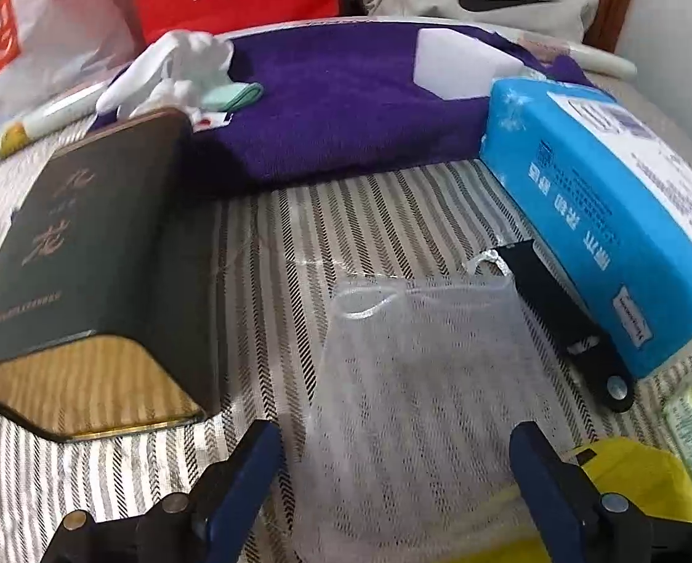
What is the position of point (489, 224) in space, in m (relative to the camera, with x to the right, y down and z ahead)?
(0.071, -0.030, 0.180)

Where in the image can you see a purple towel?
(328, 109)

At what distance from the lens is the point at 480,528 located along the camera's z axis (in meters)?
0.09

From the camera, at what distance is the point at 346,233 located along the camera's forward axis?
177 mm

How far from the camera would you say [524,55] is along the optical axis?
255mm

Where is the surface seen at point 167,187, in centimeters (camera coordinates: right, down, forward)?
(-6.1, -3.3, 11.7)

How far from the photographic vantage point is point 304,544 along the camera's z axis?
0.317 feet

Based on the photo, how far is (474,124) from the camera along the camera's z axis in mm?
190

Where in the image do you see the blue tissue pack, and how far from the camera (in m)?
[617, 219], 0.114 m

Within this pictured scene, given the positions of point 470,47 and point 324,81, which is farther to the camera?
point 324,81

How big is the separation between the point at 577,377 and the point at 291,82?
0.951ft

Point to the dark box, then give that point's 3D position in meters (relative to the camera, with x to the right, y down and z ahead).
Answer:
(87,276), at (-0.069, -0.004, 0.083)

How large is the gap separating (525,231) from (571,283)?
1.49 inches

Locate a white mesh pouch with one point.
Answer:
(420, 410)

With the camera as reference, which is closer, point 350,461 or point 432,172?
point 350,461

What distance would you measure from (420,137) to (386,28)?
8.25 inches

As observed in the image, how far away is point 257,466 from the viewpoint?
9.3cm

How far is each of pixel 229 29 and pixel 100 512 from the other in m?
0.45

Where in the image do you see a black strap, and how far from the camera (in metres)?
[560,326], 0.139 metres

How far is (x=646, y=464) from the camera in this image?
7.9 cm

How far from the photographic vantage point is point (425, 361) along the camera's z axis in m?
0.14

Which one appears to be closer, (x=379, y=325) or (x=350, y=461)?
(x=350, y=461)
